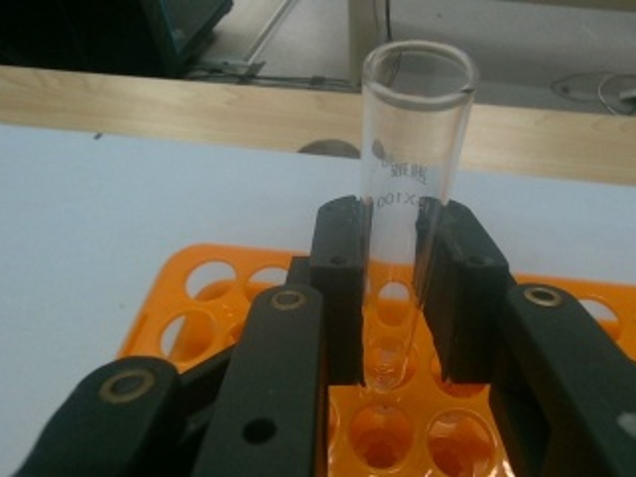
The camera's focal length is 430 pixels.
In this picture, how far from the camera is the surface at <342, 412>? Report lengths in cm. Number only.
12.7
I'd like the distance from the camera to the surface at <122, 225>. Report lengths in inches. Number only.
9.8
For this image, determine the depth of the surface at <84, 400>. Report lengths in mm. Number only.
57
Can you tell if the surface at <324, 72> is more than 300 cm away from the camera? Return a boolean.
false
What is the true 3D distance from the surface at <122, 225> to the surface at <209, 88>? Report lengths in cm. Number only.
17.2
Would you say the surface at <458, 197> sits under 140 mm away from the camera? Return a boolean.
false
